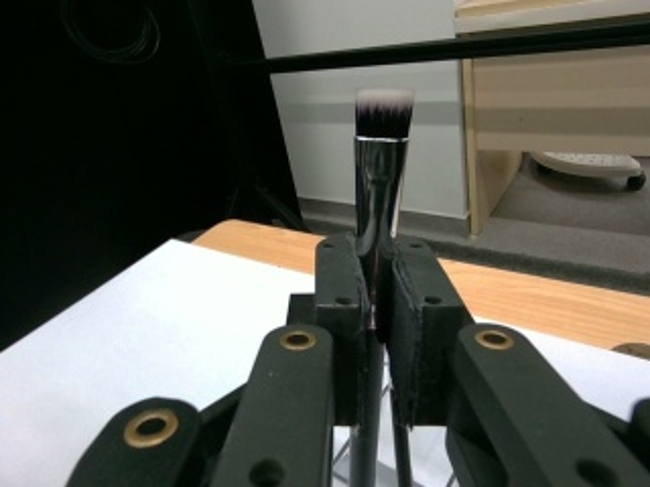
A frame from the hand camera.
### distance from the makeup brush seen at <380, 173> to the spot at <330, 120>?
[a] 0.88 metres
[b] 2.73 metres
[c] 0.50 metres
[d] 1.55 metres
[d] 1.55 metres

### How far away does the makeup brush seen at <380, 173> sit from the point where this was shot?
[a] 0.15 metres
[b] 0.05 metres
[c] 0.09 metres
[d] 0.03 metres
[c] 0.09 metres

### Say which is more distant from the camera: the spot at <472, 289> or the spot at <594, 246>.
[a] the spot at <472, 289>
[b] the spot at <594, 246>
[b] the spot at <594, 246>

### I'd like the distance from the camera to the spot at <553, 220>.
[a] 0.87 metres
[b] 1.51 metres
[b] 1.51 metres

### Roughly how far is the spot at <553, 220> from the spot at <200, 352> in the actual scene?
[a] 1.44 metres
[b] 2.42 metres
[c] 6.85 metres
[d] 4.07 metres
[a] 1.44 metres

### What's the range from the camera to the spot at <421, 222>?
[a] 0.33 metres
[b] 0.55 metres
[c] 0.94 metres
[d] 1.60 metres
[d] 1.60 metres

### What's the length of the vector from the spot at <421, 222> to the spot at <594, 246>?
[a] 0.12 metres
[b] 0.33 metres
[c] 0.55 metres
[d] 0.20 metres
[c] 0.55 metres

